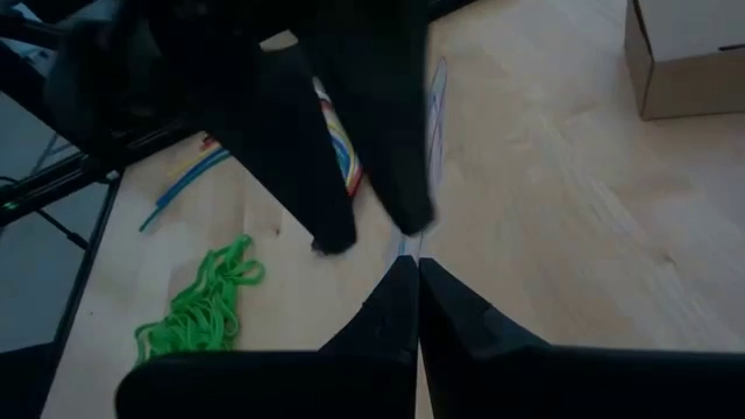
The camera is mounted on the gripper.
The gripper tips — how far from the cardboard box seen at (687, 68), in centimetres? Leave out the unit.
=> 27.1
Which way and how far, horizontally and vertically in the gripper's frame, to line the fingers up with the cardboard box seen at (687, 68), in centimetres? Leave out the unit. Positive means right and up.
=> [19.9, 5.7]
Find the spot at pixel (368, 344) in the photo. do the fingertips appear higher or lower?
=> higher
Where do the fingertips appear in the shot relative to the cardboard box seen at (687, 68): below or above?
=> below
